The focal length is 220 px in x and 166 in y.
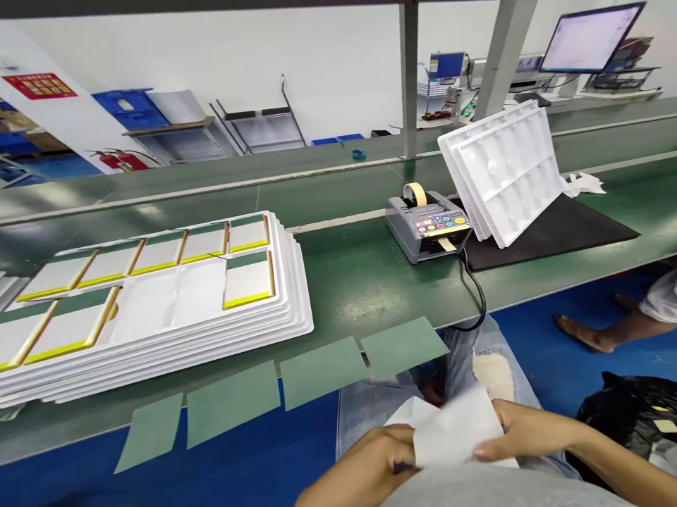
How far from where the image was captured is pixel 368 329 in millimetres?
380

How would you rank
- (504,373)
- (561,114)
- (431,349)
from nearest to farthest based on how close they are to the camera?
(431,349)
(504,373)
(561,114)

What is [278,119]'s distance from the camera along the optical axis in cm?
294.4

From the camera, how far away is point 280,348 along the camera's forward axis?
1.333 feet

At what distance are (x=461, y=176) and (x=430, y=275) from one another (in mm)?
261

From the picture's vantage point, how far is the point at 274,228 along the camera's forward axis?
0.478 metres

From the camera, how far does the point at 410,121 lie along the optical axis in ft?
2.562

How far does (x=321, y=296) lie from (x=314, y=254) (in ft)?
0.476

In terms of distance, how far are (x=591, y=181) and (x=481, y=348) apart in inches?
30.88

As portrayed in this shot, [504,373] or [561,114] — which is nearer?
[504,373]

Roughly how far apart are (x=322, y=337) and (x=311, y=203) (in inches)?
21.38

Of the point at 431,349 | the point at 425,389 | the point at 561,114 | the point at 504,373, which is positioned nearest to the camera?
the point at 431,349

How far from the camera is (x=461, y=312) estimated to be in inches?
14.22

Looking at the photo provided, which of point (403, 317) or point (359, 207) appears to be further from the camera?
point (359, 207)

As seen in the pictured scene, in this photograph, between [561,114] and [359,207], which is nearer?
[359,207]

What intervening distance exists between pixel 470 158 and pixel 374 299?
0.387 meters

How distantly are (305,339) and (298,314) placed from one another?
0.069 metres

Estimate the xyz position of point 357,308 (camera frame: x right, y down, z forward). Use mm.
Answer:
(37, 136, 418)

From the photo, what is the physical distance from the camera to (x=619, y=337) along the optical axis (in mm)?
738

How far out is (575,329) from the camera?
84.0 centimetres

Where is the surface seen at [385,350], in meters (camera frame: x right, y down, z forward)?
(0.076, 0.206, 0.346)

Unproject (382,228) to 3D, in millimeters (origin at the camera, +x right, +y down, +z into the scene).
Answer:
(119, -90, 583)

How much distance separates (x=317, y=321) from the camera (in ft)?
1.389
